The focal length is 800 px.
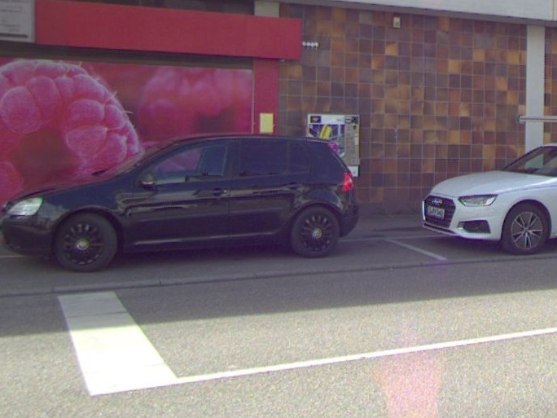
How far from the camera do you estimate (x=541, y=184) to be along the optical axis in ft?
33.1

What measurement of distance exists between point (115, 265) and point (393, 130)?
645 cm

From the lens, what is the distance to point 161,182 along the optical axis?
9.40m

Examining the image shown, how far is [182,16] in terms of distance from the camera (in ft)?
41.9

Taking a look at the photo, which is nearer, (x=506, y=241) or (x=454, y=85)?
(x=506, y=241)

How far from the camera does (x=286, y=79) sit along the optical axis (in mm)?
13553

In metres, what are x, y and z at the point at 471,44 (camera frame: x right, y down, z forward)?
(3.54, -2.91, 14.37)

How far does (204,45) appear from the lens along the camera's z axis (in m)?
12.9

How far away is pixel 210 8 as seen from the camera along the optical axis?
12.9 meters

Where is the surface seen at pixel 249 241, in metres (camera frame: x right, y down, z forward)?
(-0.34, 0.40, 10.76)

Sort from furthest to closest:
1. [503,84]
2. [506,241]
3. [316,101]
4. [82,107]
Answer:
[503,84], [316,101], [82,107], [506,241]

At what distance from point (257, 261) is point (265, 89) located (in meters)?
4.71

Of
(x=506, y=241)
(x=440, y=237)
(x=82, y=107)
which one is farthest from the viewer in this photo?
(x=82, y=107)

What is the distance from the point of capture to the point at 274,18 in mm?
13048

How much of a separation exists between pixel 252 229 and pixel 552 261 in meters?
3.54

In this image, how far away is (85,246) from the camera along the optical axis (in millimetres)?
9241

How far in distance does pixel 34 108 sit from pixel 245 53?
10.6ft

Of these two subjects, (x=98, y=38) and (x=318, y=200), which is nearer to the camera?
(x=318, y=200)

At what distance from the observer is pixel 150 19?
12643mm

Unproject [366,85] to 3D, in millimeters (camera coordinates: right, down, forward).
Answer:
(1541, -2054, 13896)

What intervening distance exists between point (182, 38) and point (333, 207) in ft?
13.7

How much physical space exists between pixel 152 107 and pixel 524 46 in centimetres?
693
